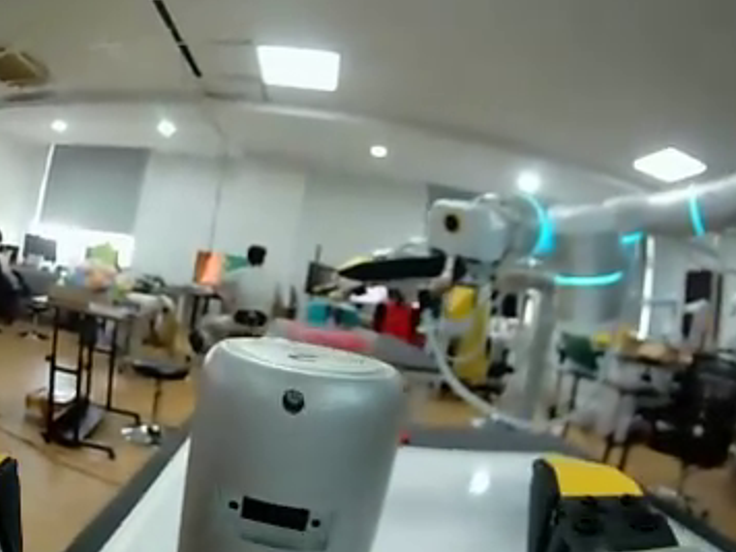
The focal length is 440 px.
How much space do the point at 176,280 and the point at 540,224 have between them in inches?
186.61

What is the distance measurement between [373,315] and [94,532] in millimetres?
3971

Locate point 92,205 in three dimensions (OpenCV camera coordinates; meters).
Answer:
(-3.215, -0.853, 4.381)

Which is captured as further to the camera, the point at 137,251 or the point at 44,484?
the point at 137,251

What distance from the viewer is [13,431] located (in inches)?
63.29

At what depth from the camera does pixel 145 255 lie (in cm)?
456.6

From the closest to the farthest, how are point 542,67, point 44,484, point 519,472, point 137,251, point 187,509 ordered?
point 187,509 → point 519,472 → point 44,484 → point 542,67 → point 137,251

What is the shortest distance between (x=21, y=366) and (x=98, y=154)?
2917 mm

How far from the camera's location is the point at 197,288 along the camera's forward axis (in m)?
4.417

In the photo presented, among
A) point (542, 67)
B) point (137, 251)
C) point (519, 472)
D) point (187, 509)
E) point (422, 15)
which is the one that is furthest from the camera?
point (137, 251)

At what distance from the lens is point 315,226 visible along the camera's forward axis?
5.020 metres

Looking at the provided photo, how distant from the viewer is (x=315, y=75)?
10.352 feet

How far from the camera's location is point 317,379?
8.1cm

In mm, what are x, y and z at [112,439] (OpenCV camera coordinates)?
(-1359, 916, 1982)

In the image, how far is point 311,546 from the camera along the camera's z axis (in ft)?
0.256

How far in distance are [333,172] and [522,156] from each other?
2.198m

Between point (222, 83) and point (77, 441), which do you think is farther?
point (222, 83)

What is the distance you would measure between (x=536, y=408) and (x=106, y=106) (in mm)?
4429

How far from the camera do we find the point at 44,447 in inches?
62.73

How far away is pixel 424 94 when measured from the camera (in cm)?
338.5

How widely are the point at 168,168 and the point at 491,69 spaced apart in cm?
371.2

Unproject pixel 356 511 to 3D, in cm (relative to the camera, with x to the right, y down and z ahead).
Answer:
(-0.1, 5.0, 8.5)

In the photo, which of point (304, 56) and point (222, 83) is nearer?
point (304, 56)
